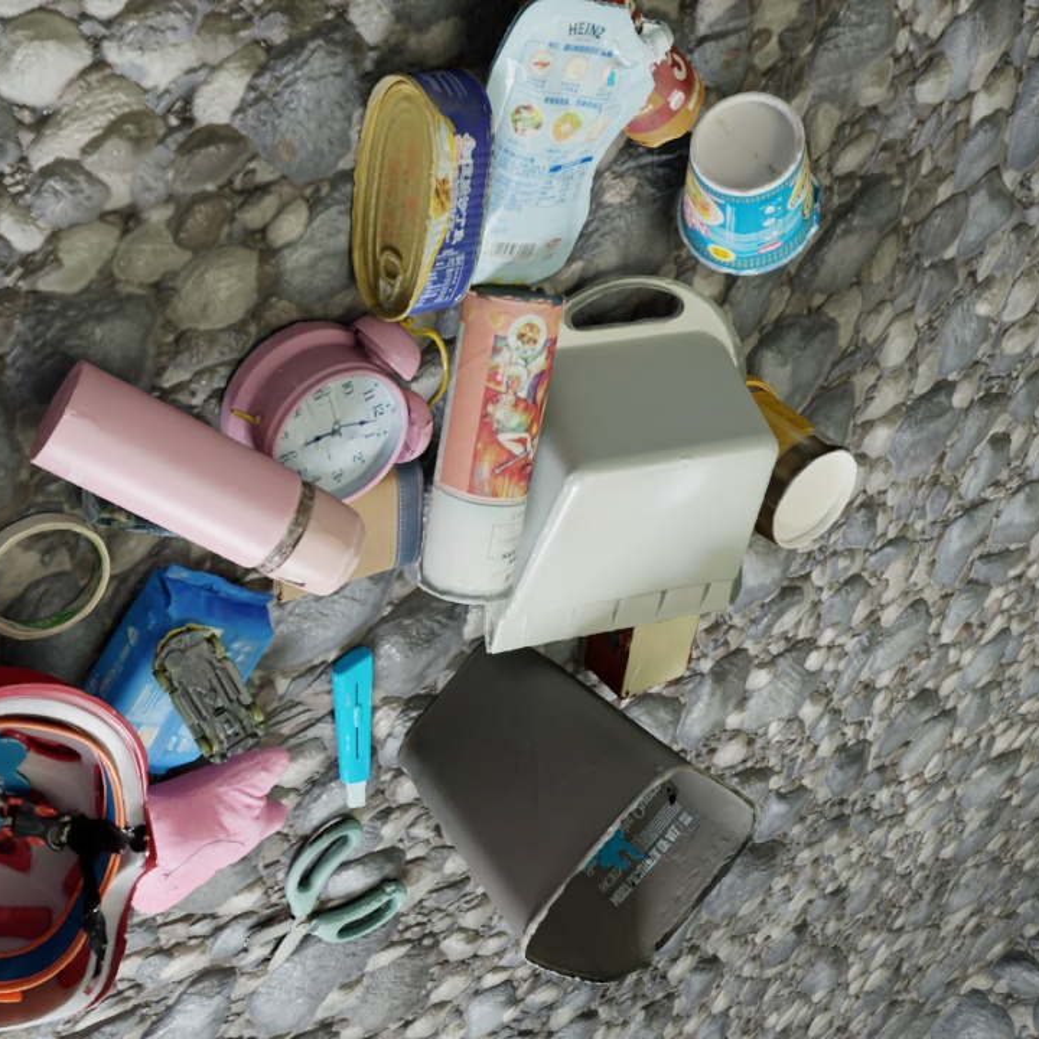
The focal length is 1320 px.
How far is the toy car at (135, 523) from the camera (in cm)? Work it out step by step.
Edge pixels: (81, 490), (180, 538)
Physical size ≈ 6.8 cm
Apparent size = √((180 - 81)² + (538 - 490)²) = 110 px
Distance from the camera = focal length · physical size / apparent size = 1320 · 6.8 / 110 = 81.6 cm
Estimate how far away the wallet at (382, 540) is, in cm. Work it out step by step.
Edge pixels: (276, 599), (424, 484)
Physical size ≈ 13.2 cm
Apparent size = √((424 - 276)² + (599 - 484)²) = 187 px
Distance from the camera = focal length · physical size / apparent size = 1320 · 13.2 / 187 = 93.2 cm
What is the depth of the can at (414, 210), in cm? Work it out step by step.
Edge pixels: (427, 72), (415, 315)
Physical size ≈ 14.5 cm
Apparent size = √((427 - 415)² + (315 - 72)²) = 243 px
Distance from the camera = focal length · physical size / apparent size = 1320 · 14.5 / 243 = 78.8 cm
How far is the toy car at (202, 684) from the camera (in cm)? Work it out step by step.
Edge pixels: (173, 629), (242, 752)
Physical size ≈ 9.2 cm
Apparent size = √((242 - 173)² + (752 - 629)²) = 141 px
Distance from the camera = focal length · physical size / apparent size = 1320 · 9.2 / 141 = 86.1 cm
